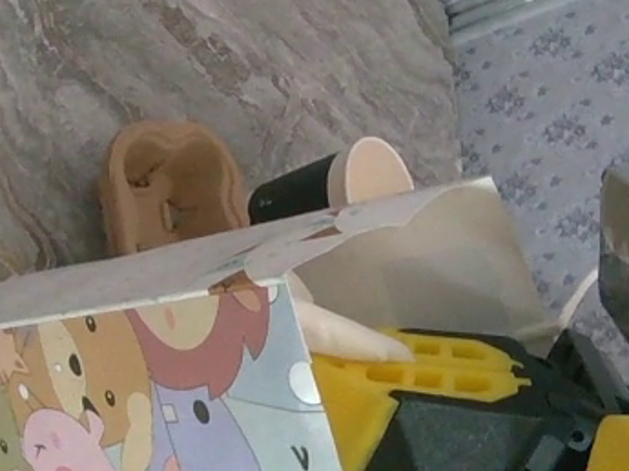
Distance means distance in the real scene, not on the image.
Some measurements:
### What is the distance between the spot at (252,221) and the spot at (536,265), measured point to point?
45.9 centimeters

### Tell me which of the spot at (172,404) and the spot at (511,272) sits nearer to the lens.
The spot at (172,404)

### How far apart are the spot at (172,404) and the spot at (354,90) in real space, point to point?
56.3 centimeters

### Give me the range from the camera to the spot at (354,90).
70.5 centimeters

### depth of the spot at (536,265)
87.0 centimeters

